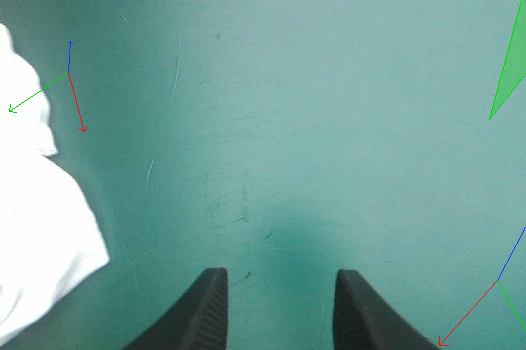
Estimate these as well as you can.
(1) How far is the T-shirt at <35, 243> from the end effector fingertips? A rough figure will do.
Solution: About 0.24 m straight-line.
